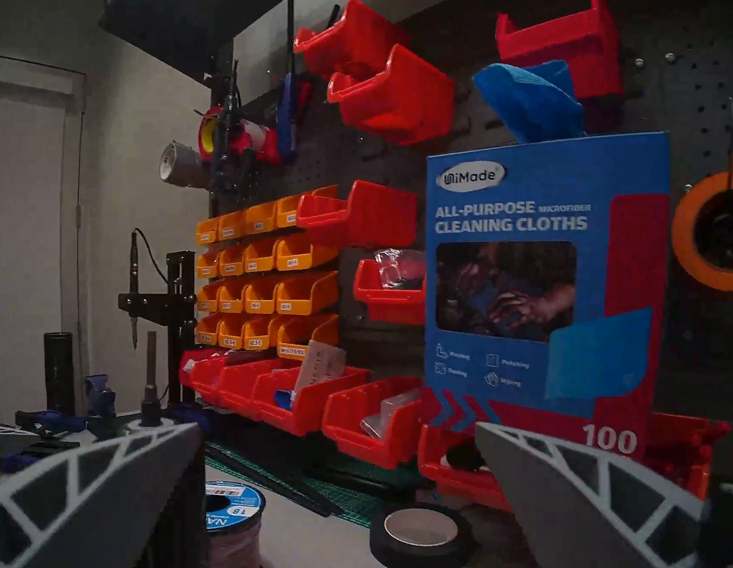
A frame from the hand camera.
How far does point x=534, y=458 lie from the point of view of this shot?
3.3 in.
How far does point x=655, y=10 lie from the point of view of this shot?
16.7 in.
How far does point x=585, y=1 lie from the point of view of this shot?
18.8 in.
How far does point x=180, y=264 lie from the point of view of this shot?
33.8 in.
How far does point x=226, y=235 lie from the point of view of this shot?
33.4 in.
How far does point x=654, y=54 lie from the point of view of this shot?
16.9 in.
